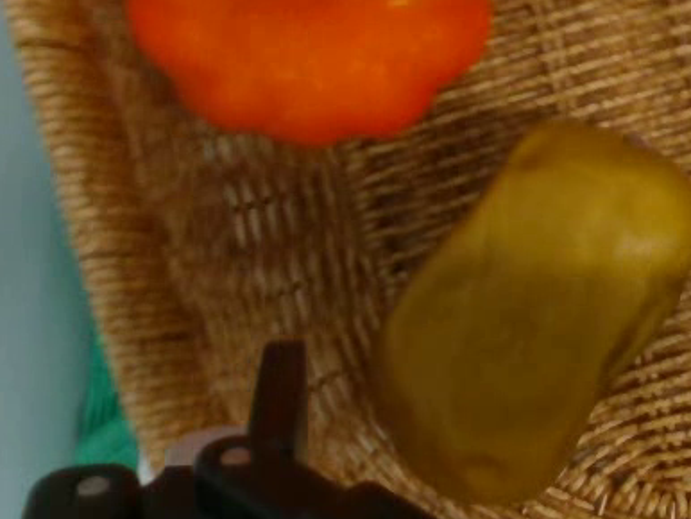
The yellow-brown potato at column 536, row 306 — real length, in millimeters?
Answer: Approx. 90 millimeters.
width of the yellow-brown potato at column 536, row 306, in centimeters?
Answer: Approx. 4.7 centimeters.
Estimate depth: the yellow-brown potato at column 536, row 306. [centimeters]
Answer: Approx. 23.4 centimeters.
